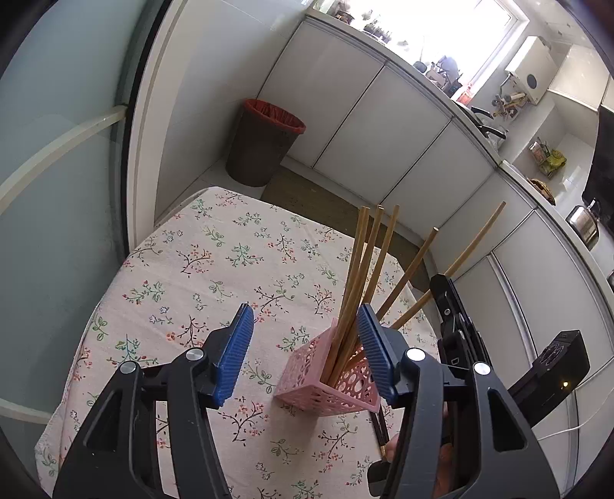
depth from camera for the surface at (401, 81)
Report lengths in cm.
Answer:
76.5 centimeters.
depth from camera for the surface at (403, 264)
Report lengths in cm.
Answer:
115.2 centimeters.
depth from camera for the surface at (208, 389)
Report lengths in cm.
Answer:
6.3 centimeters.
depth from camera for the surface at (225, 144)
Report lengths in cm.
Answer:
88.5 centimeters.
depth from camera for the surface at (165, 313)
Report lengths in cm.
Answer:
23.4 centimeters.
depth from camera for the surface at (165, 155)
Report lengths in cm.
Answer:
45.8 centimeters.
